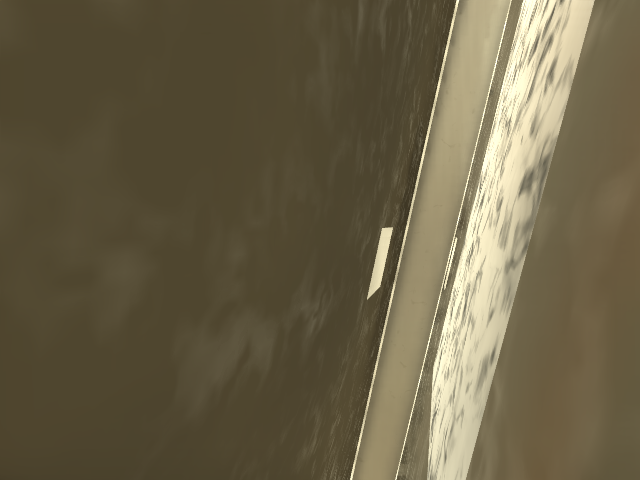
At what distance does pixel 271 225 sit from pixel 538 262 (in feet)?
0.395

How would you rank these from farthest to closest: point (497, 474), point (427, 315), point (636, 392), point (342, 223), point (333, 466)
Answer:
point (427, 315)
point (333, 466)
point (342, 223)
point (497, 474)
point (636, 392)

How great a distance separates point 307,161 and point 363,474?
1103 mm

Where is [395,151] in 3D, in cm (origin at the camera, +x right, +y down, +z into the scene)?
(10.8, -12.6, 46.1)

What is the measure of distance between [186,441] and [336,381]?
0.312 m

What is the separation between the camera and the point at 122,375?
102mm

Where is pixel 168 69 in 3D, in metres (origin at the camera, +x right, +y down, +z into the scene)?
(-0.044, -0.049, 0.093)

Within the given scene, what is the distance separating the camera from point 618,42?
10.0 centimetres

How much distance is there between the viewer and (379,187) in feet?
1.350

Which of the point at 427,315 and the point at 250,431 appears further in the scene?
the point at 427,315

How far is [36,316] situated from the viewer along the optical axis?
75mm

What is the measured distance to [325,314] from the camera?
30.6 centimetres

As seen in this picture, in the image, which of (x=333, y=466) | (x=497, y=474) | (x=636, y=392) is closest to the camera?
(x=636, y=392)

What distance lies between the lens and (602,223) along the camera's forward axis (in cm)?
8.3

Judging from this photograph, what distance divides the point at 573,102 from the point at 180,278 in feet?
0.548

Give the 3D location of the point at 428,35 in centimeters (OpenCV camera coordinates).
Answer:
(17.0, -32.1, 50.8)

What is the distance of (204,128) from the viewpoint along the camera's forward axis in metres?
0.111

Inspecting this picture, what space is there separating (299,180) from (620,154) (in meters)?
0.140

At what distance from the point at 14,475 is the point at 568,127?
0.678 ft

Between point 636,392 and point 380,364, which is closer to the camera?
point 636,392

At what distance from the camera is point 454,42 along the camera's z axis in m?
0.842

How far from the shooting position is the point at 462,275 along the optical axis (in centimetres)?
40.1

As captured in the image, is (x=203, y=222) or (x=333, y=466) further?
(x=333, y=466)
